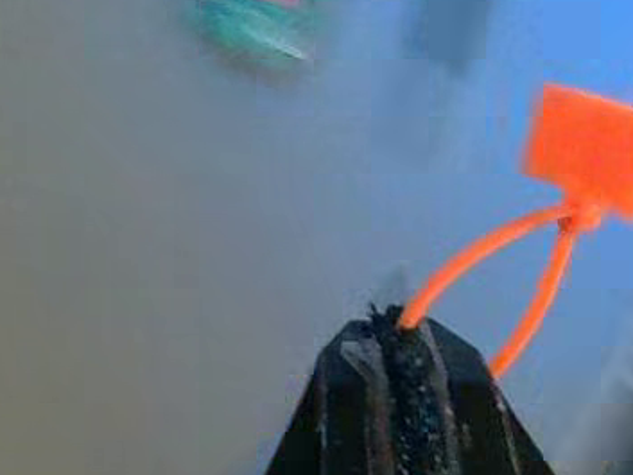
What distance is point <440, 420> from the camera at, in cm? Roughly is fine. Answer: 8
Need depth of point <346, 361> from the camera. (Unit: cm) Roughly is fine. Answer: 9
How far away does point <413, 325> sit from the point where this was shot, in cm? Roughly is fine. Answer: 10
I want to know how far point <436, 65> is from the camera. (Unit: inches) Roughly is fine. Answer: 14
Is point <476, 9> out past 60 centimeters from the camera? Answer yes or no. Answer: No
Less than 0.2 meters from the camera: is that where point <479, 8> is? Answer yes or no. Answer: No
